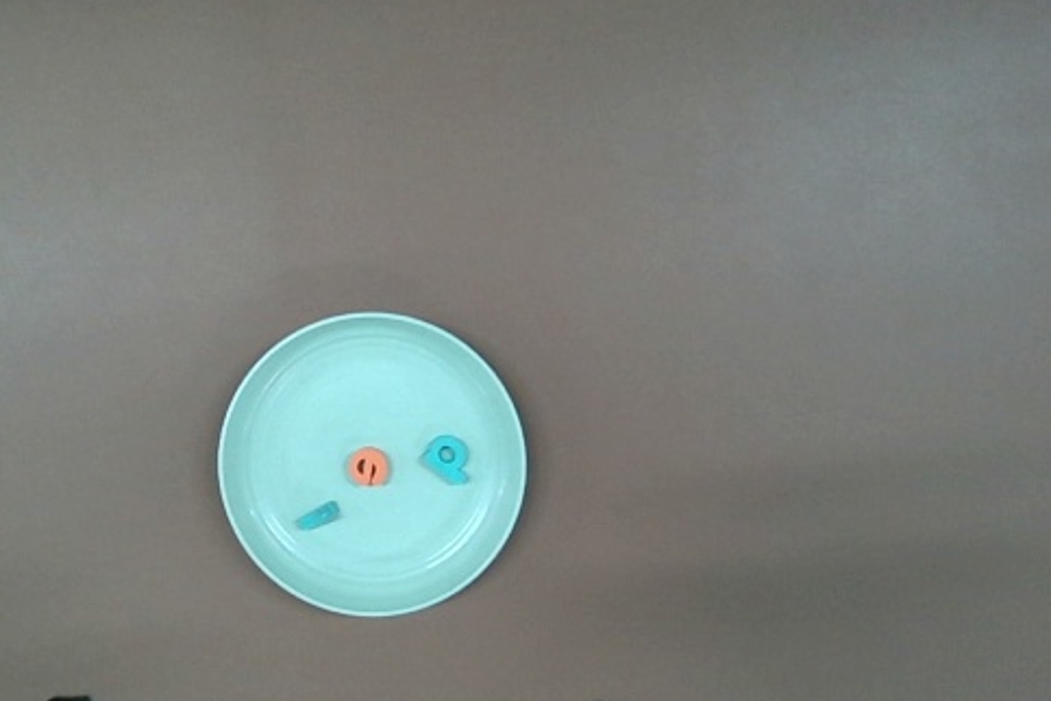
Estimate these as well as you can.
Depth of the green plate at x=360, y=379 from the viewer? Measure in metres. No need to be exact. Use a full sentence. The depth of the green plate at x=360, y=379 is 0.56 m.
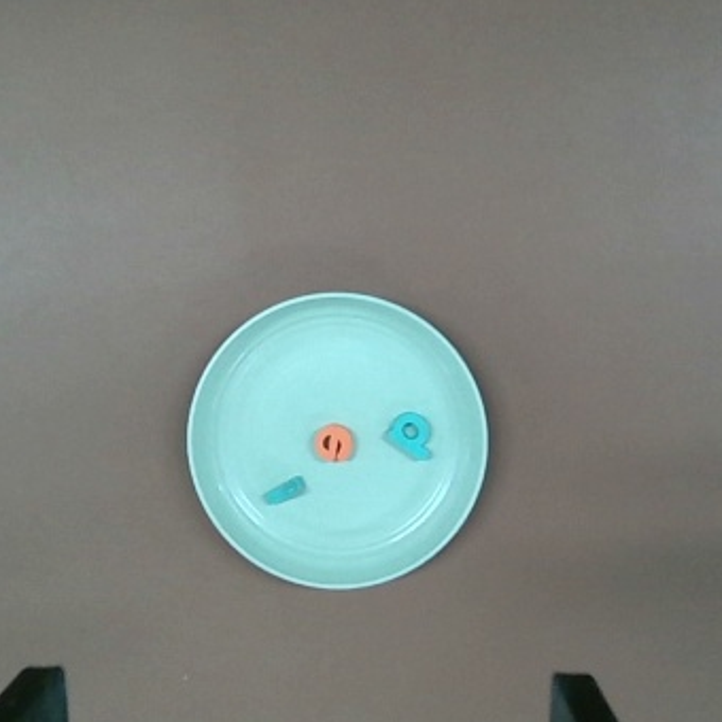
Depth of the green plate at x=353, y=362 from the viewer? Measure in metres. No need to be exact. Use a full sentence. The depth of the green plate at x=353, y=362 is 0.56 m.
